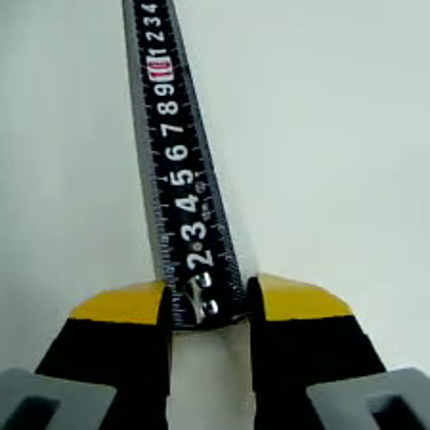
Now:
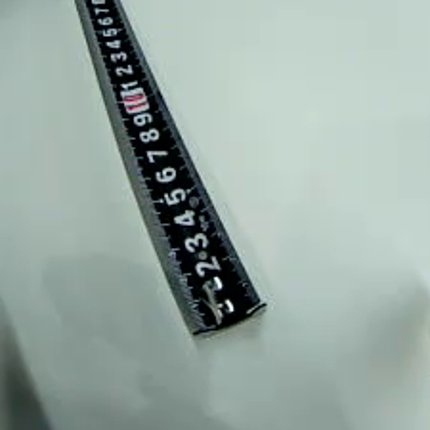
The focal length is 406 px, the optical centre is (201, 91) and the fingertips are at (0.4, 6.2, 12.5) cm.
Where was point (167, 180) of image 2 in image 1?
[176, 158]
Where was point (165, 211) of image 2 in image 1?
[167, 190]
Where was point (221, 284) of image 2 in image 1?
[210, 281]
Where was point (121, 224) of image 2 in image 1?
[118, 195]
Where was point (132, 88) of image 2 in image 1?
[160, 56]
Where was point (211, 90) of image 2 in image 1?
[240, 73]
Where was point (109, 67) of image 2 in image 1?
[140, 30]
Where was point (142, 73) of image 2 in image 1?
[173, 42]
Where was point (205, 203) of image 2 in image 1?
[212, 191]
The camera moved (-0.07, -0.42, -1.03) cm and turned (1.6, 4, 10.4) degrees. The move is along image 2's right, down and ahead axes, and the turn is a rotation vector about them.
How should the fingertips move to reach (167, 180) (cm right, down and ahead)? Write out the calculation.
Match in image 1: (176, 158)
Lens distortion: small
With the camera's turn undone = (176, 158) rotated by (-1.6, -4, -10.4) degrees = (161, 176)
Disparity in x = 161 − 167 = -6 px, too small to triangulate
Estimated depth ≈ 15.3 cm
Right of the camera = (x − centre x) × depth / focal length = (167 − 201) × 15.3 / 406 = -1.3 cm
Down from the camera = (y − centre y) × depth / focal length = (180 − 91) × 15.3 / 406 = 3.4 cm
From the fingertips = (right, down, depth) − fingertips = (-1.3, 3.4, 15.3) − (0.4, 6.2, 12.5) = (-1.7, -2.8, 2.8) cm
Would the fingertips close on that exact spot? no
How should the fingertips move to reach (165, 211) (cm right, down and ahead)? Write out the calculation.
Match in image 1: (167, 190)
Lens distortion: small
With the camera's turn undone = (167, 190) rotated by (-1.6, -4, -10.4) degrees = (158, 210)
Disparity in x = 158 − 165 = -7 px, too small to triangulate
Estimated depth ≈ 14.5 cm
Right of the camera = (x − centre x) × depth / focal length = (165 − 201) × 14.5 / 406 = -1.3 cm
Down from the camera = (y − centre y) × depth / focal length = (211 − 91) × 14.5 / 406 = 4.3 cm
From the fingertips = (right, down, depth) − fingertips = (-1.3, 4.3, 14.5) − (0.4, 6.2, 12.5) = (-1.7, -1.9, 2.0) cm
Would the fingertips close on that exact spot? no
